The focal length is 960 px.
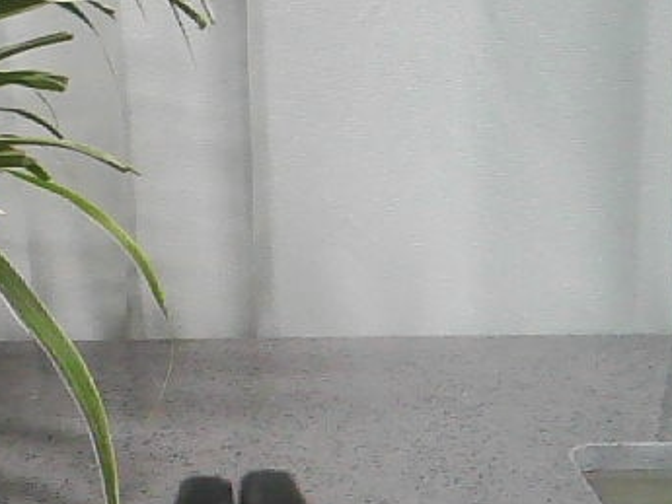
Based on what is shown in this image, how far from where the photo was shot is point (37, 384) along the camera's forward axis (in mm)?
575

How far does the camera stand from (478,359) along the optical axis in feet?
2.047

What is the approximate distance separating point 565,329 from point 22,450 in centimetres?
37.8

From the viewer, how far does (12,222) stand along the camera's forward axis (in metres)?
0.655

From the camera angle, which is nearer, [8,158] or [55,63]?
[8,158]

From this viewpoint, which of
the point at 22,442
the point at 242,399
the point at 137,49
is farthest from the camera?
the point at 137,49

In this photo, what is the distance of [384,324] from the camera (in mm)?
676

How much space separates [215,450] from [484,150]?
0.935 feet

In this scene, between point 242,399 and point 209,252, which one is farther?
point 209,252

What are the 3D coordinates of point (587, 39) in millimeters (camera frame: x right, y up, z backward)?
(156, 133, -634)

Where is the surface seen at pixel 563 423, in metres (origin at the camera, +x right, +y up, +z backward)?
(0.121, -0.092, -0.527)

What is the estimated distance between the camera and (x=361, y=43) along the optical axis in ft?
2.060

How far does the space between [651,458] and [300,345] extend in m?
0.239

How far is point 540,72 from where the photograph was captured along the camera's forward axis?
0.638 metres

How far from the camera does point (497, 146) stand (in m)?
0.649

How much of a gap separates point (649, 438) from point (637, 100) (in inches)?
9.31

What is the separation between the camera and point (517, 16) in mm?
628

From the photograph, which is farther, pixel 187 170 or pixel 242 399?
pixel 187 170

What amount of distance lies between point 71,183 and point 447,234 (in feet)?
0.853

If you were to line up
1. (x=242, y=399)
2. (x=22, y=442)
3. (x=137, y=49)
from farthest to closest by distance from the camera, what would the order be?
(x=137, y=49) → (x=242, y=399) → (x=22, y=442)

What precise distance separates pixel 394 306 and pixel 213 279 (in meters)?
0.128

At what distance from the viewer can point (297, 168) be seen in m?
0.648

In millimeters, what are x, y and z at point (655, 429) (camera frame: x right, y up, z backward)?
(166, -93, -521)
